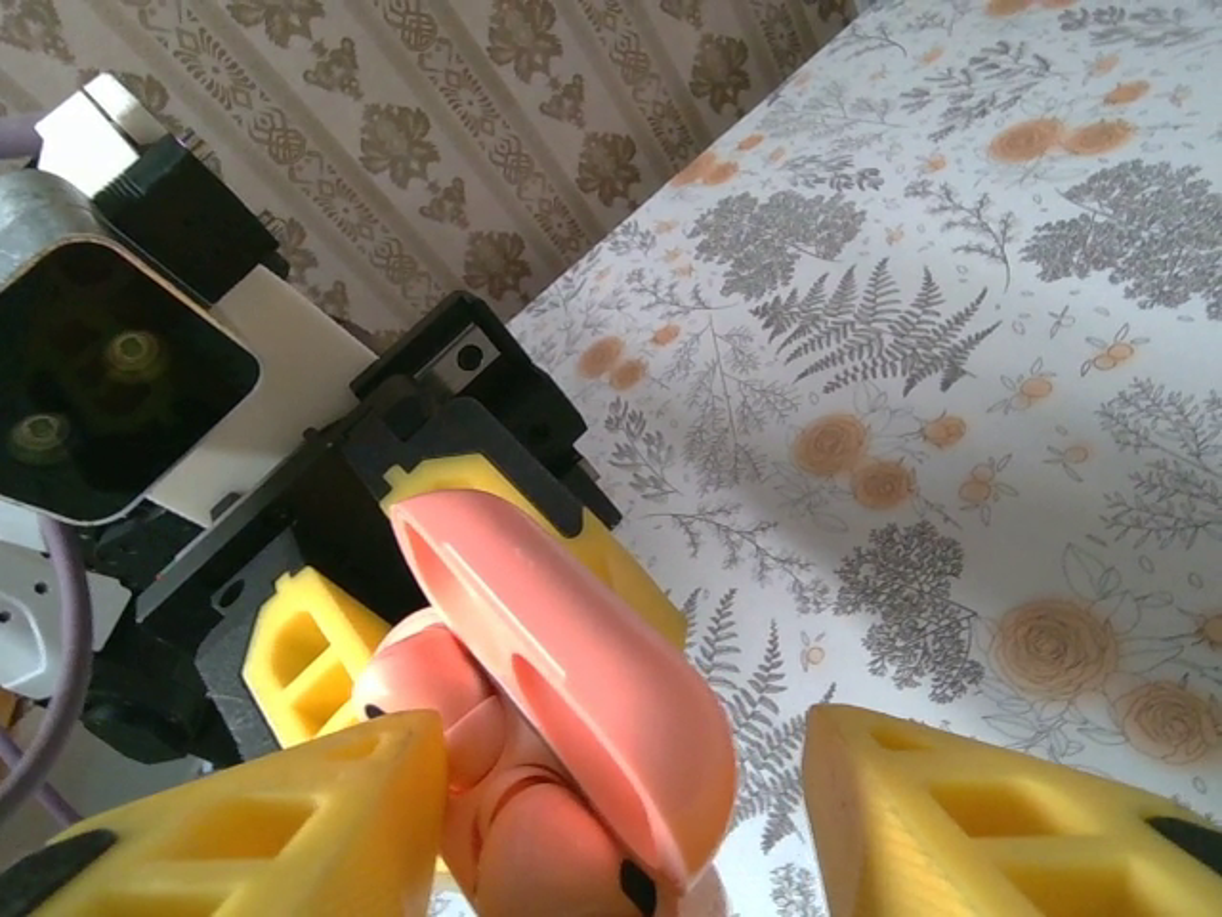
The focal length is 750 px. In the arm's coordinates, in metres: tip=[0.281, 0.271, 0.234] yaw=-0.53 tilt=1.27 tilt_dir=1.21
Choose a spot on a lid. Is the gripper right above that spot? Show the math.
Lid: at (573, 650)
Where the gripper would land: (626, 742)
Error right in the image ~ 0.009 m (as if seen from straight overhead; perspective puts the point's pixel left of the landing spot)
Error up in the image ~ -0.003 m
Image right, in the arm's axes = (cos(yaw), sin(yaw)) = (cos(-0.53), sin(-0.53)) = (0.863, -0.506)
Image up, in the arm's axes = (-sin(yaw), cos(yaw)) = (0.506, 0.863)
Move = error right * image right + error up * image up = 0.009 * (0.863, -0.506) + (-0.003) * (0.506, 0.863) = (0.006, -0.007) m
New position = tip + move = (0.281, 0.271) + (0.006, -0.007) = (0.287, 0.264) m
Length of the move = sqrt(0.006**2 + (-0.007)**2) = 0.009 m
Lined up (within 0.02 m)? 0.009 < 0.02, so yes
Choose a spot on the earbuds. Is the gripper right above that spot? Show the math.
Earbuds: at (430, 698)
Where the gripper would land: (626, 742)
Error right in the image ~ -0.020 m
Error up in the image ~ 0.004 m
Image right, in the arm's axes = (cos(yaw), sin(yaw)) = (cos(-0.53), sin(-0.53)) = (0.863, -0.506)
Image up, in the arm's axes = (-sin(yaw), cos(yaw)) = (0.506, 0.863)
Move = error right * image right + error up * image up = -0.020 * (0.863, -0.506) + 0.004 * (0.506, 0.863) = (-0.015, 0.014) m
New position = tip + move = (0.281, 0.271) + (-0.015, 0.014) = (0.266, 0.285) m
Length of the move = sqrt((-0.015)**2 + 0.014**2) = 0.021 m
Lined up (within 0.02 m)? 0.021 >= 0.02, so no
